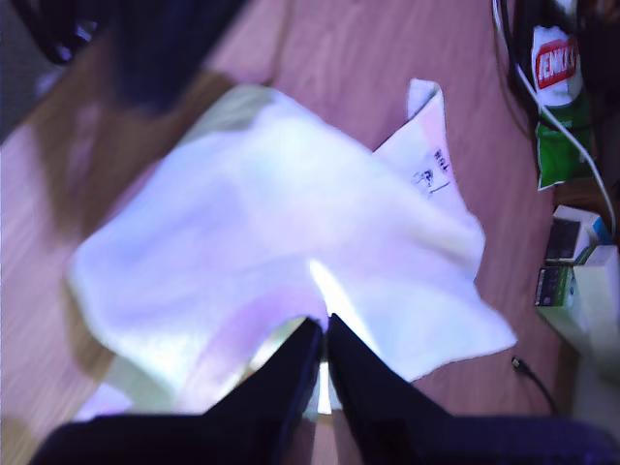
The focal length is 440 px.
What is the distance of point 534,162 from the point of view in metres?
0.51

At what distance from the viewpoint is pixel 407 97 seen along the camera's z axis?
0.36 metres

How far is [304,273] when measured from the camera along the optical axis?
258 mm

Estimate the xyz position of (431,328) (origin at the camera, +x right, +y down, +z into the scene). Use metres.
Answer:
(0.080, 0.066, 0.307)

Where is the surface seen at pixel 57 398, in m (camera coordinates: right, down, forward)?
(-0.105, 0.067, 0.179)

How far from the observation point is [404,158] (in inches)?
13.51

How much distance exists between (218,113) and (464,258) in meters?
0.23

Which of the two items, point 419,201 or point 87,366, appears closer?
point 87,366

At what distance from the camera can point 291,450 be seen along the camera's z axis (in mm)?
81

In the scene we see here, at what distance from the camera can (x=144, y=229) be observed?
0.20m

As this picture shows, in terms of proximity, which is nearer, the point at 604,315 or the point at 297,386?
the point at 297,386

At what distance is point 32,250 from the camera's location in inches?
7.00

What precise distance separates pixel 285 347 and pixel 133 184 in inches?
5.40

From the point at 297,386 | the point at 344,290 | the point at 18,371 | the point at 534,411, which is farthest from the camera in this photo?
the point at 534,411

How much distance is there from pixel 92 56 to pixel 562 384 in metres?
0.55

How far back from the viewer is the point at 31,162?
18.0 cm

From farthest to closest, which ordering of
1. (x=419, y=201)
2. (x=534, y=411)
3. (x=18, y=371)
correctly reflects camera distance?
(x=534, y=411)
(x=419, y=201)
(x=18, y=371)

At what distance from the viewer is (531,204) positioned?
49.3 cm

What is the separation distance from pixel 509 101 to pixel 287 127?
0.34 meters

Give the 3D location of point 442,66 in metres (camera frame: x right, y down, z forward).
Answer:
(0.113, -0.152, 0.396)

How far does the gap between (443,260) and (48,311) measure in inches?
10.22

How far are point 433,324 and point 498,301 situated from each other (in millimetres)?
149

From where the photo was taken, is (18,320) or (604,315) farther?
(604,315)
